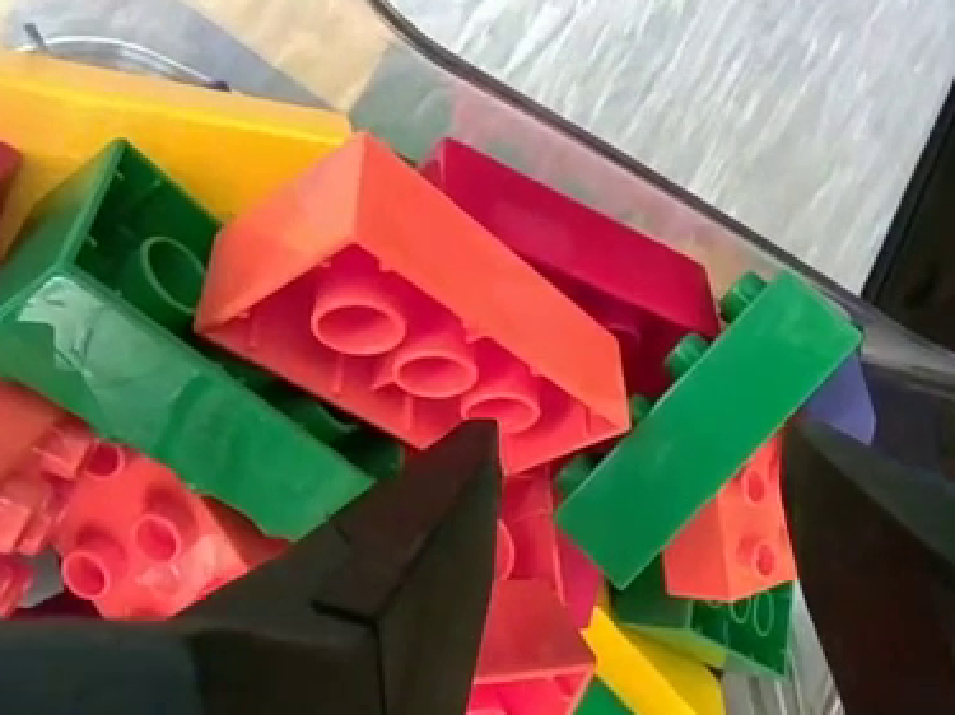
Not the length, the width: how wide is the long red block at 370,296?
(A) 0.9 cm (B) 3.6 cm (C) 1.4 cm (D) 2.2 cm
B

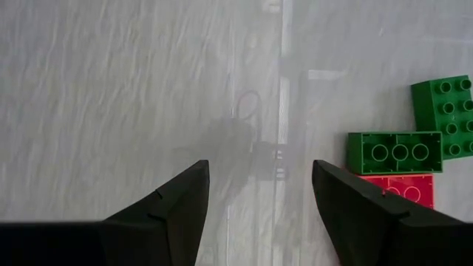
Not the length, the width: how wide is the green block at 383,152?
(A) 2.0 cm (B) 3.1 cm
B

